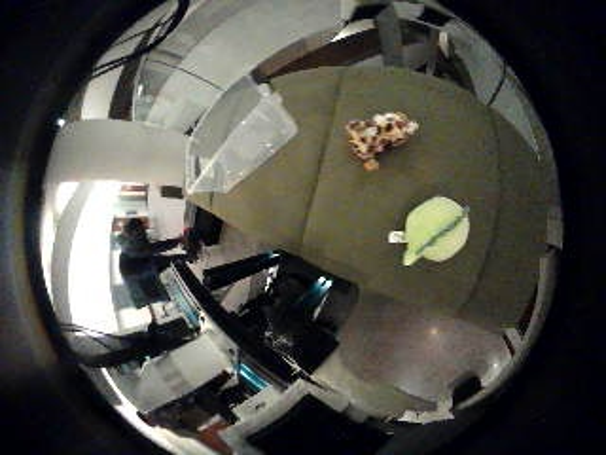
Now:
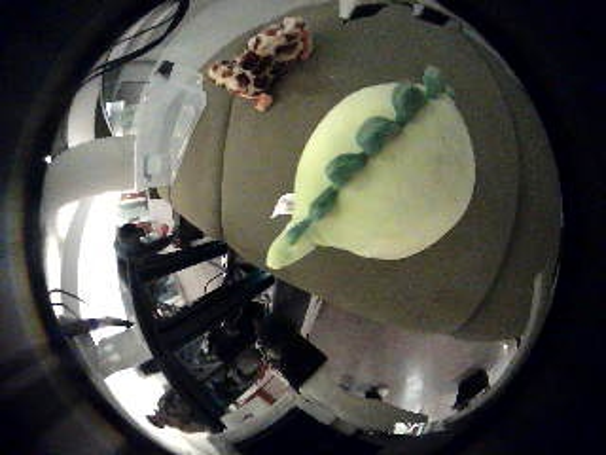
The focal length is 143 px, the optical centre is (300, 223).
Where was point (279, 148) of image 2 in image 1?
[377, 199]
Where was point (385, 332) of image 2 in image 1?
[395, 337]
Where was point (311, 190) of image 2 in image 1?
[423, 234]
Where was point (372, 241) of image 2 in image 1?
[438, 252]
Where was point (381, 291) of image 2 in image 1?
[423, 282]
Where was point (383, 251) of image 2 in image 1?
[440, 255]
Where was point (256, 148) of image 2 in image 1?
[357, 193]
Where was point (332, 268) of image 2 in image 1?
[399, 270]
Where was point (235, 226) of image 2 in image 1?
[323, 243]
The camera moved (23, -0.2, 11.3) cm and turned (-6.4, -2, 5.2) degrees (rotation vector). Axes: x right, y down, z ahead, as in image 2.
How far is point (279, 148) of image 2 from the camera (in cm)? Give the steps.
Match in image 1: (377, 199)
Lens distortion: too large to triangulate
Depth ≈ 20.0 cm
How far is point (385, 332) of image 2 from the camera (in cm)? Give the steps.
Match in image 1: (395, 337)
Lens distortion: too large to triangulate
Depth ≈ 58.2 cm
